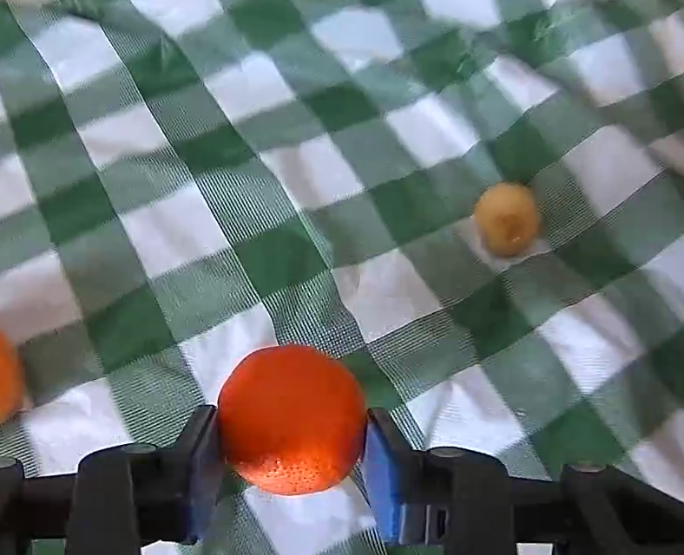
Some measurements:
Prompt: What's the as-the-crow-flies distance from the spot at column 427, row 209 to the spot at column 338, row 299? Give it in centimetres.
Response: 5.4 centimetres

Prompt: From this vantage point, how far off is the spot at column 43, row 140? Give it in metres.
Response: 0.253 metres

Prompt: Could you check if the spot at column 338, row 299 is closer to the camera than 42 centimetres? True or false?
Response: true

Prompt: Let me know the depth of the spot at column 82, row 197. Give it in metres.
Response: 0.239 metres

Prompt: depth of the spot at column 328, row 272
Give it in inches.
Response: 9.1 inches

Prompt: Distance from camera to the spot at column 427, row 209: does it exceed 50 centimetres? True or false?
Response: false

